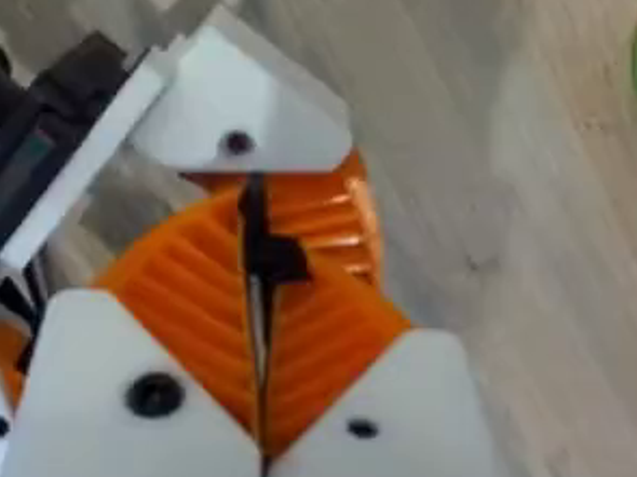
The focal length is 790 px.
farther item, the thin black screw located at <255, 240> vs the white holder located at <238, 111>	white holder
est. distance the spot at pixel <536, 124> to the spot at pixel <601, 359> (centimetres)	14.0
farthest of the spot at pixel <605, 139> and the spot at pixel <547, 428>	spot at pixel <547, 428>
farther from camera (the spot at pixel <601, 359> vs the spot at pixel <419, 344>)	spot at pixel <601, 359>
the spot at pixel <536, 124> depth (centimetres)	39.0
